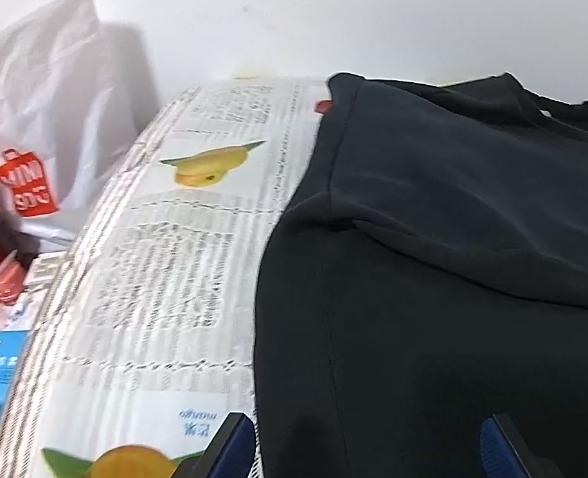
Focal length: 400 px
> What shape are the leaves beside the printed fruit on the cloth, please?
Narrow and pointed
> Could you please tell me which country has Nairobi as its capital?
Kenya
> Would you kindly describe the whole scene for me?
A dark garment is laid out on a pale cloth printed with text and yellow fruit. A white plastic bag with a red logo stands to the left, and a plain white wall is behind. Two dark gripper fingertips show at the bottom of the view.
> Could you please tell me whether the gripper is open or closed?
The gripper is open, with its two fingers spread wide apart.
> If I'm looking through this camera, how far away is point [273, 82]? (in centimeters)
46 cm
